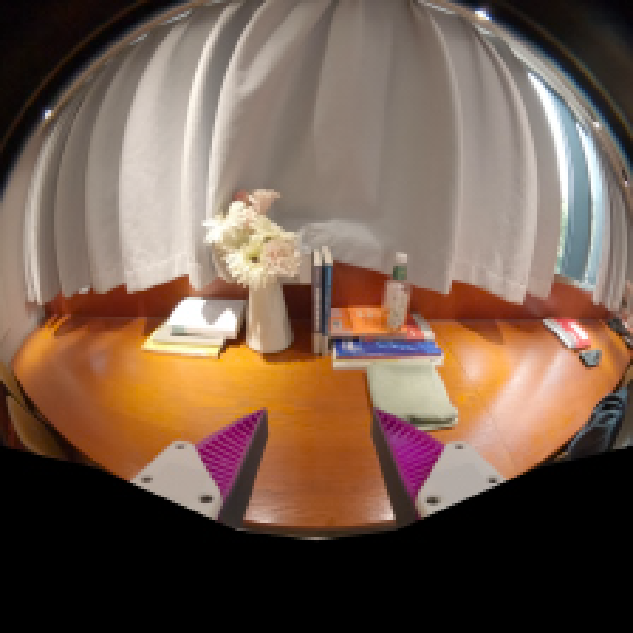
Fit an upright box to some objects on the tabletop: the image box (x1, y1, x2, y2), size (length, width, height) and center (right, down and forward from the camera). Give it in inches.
- green folded cloth: [367, 362, 458, 430]; [7.2, 7.0, 0.6]; [8.0, 6.7, 19.5] in

